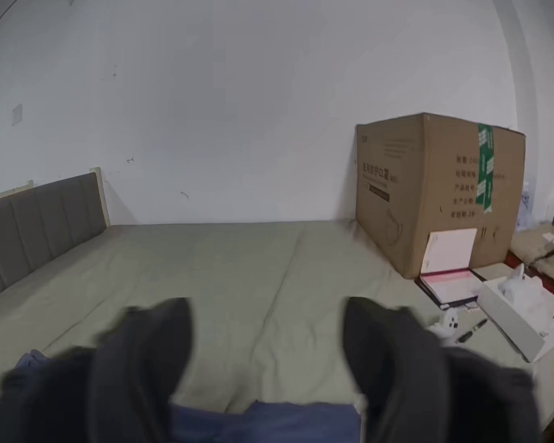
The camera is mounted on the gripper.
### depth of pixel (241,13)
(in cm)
It's roughly 85.6 cm from the lens.

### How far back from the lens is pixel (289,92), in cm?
The camera is 101.3 cm from pixel (289,92).

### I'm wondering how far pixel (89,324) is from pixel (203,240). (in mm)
About 606 mm.

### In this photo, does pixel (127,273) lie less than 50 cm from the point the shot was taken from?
nope

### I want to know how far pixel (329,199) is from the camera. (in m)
1.192 m.

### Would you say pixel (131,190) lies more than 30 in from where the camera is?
yep

